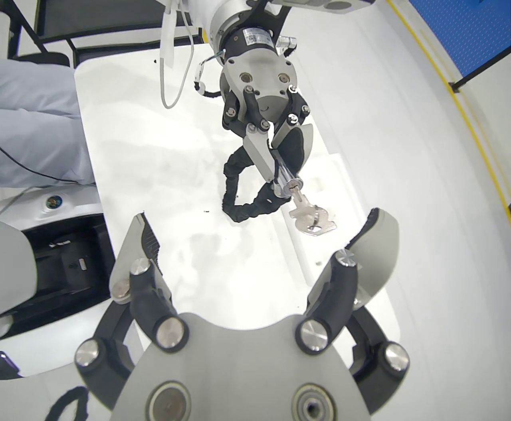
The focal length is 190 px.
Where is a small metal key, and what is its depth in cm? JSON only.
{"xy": [311, 218], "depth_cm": 14.0}
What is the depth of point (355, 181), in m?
1.339
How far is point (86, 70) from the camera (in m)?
0.450
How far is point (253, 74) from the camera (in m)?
0.177
